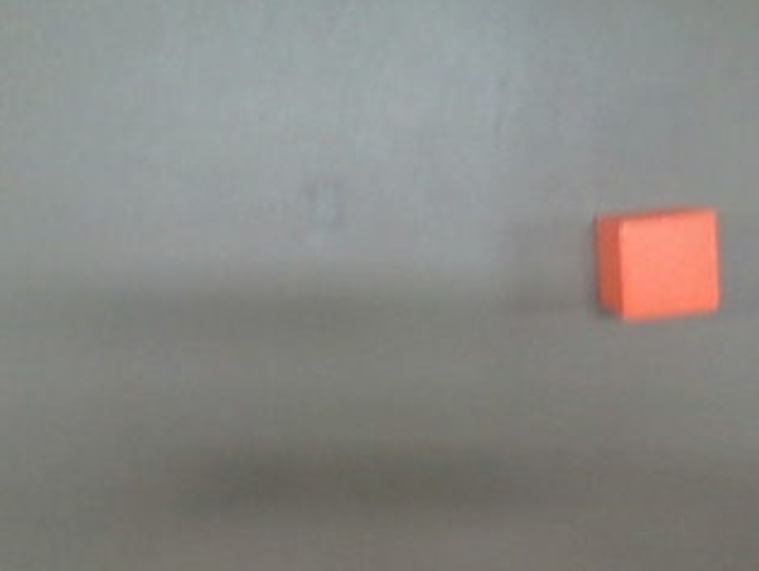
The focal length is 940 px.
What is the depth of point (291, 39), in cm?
48.6
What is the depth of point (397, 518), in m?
0.549
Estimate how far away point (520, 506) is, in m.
0.550
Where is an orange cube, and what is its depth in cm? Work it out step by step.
Pixel: (656, 257)
Edges: (597, 267), (715, 261)
Span in the image = √((715 - 597)² + (267 - 261)²) = 118 px
True span ≈ 6.1 cm
Distance from the camera = focal length · true span / span in the image = 940 · 6.1 / 118 = 48.6 cm
